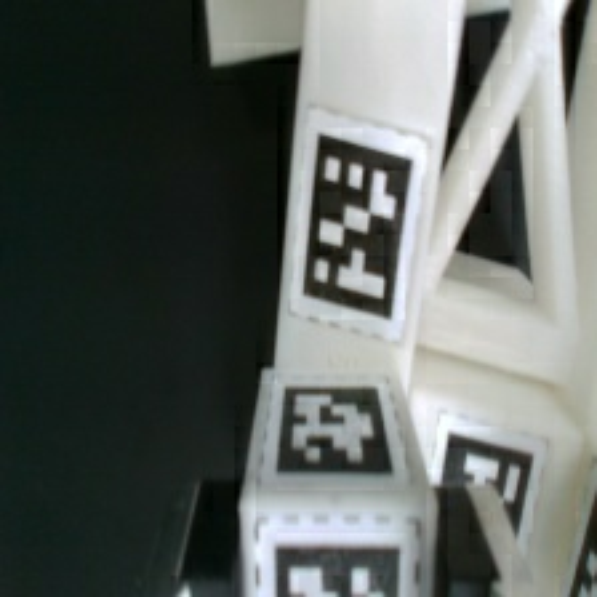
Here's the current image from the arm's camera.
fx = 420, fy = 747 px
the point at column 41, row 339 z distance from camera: 20.7 cm
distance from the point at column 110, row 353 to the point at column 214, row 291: 5.5 cm
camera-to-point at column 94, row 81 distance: 18.7 cm
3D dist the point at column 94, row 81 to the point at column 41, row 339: 7.8 cm
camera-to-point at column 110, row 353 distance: 20.7 cm
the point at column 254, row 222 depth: 19.3 cm
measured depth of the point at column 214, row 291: 19.9 cm
